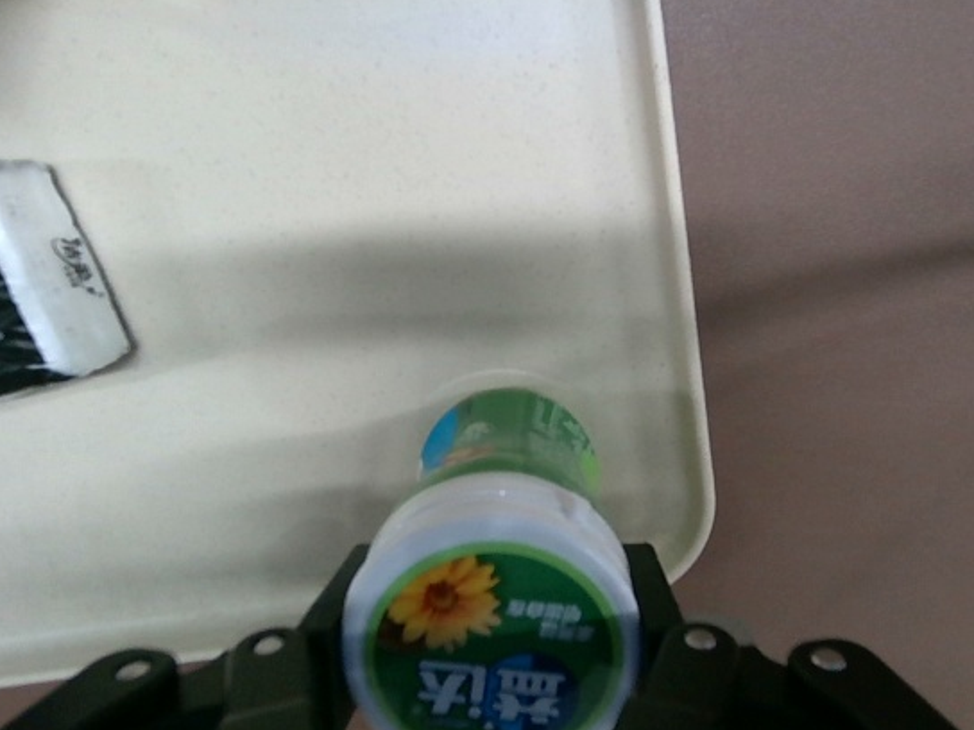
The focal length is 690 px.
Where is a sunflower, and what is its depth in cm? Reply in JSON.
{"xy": [446, 602], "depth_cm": 11.7}
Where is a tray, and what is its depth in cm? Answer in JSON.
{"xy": [358, 144], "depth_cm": 17.6}
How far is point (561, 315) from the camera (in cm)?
19.0
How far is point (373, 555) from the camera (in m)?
0.119
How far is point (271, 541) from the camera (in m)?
0.212
